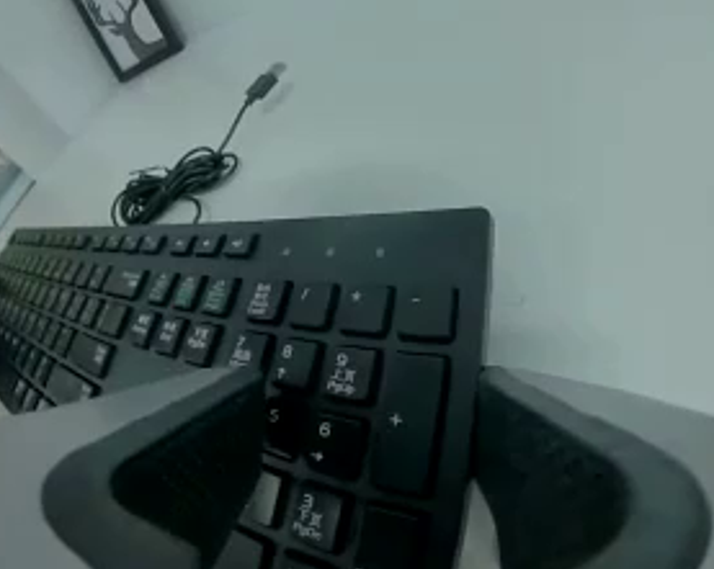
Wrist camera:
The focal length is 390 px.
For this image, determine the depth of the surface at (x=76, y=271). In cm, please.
approximately 18.6 centimetres

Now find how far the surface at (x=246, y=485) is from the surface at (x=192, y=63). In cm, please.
approximately 46.7 centimetres

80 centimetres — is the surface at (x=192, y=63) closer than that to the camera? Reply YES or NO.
YES

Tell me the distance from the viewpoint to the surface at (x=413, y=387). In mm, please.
approximately 116 millimetres

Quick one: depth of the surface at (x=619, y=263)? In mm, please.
approximately 113 millimetres

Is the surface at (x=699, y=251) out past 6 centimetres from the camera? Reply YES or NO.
YES

